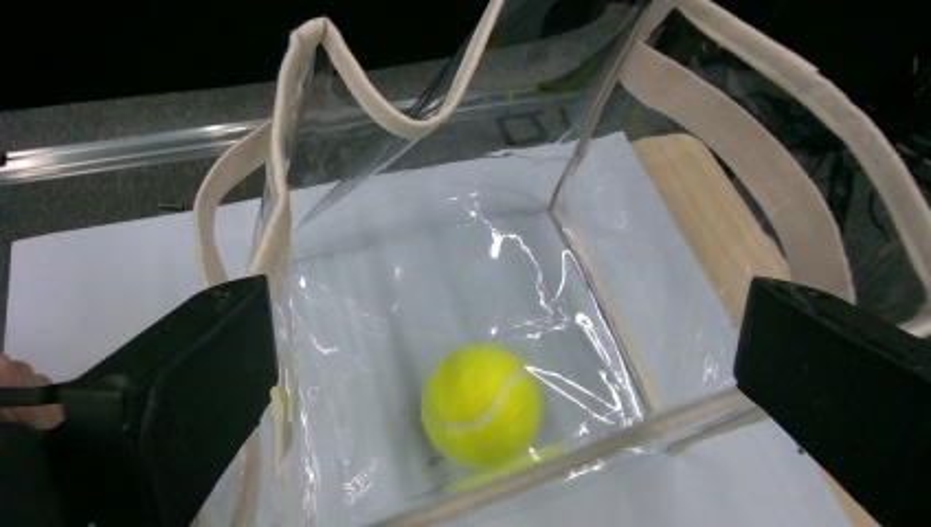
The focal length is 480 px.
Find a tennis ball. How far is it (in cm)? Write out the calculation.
Position in the image: (479, 398)
Endpoints: (481, 343), (481, 466)
Span in pixels = 466 − 343 = 123 px
Actual span ≈ 6.6 cm
Distance from the camera = focal length × actual span / span in pixels = 480 × 6.6 / 123 = 25.8 cm
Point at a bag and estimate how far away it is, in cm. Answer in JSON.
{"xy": [547, 207], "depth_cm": 40.2}
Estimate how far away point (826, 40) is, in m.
1.147
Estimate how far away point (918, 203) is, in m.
0.171
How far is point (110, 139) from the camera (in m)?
1.183
